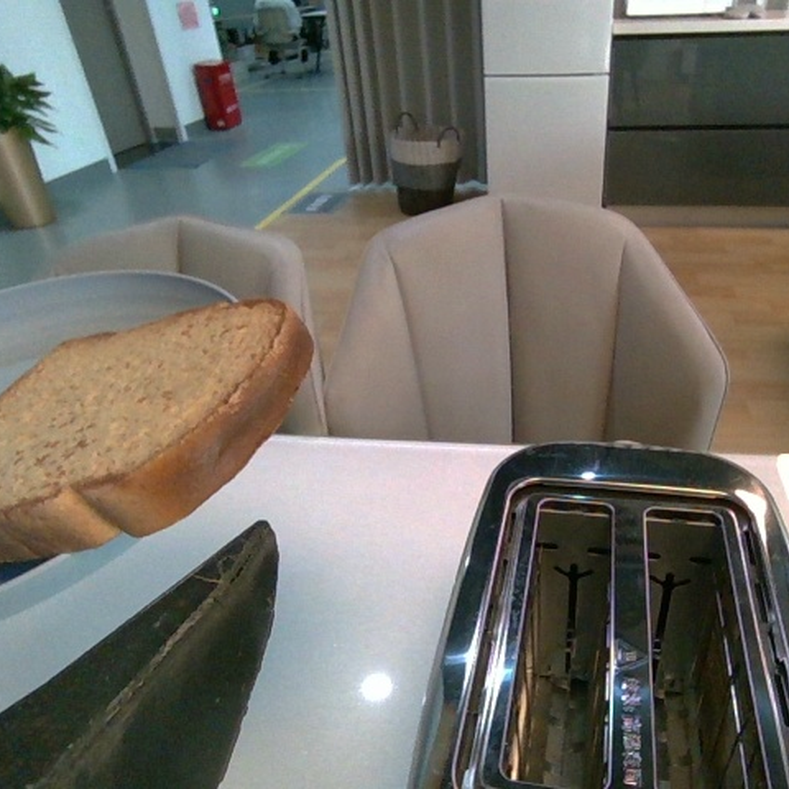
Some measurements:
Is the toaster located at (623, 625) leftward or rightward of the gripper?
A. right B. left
A
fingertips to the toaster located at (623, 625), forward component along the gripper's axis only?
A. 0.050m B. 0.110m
B
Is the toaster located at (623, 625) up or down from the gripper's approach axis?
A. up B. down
B
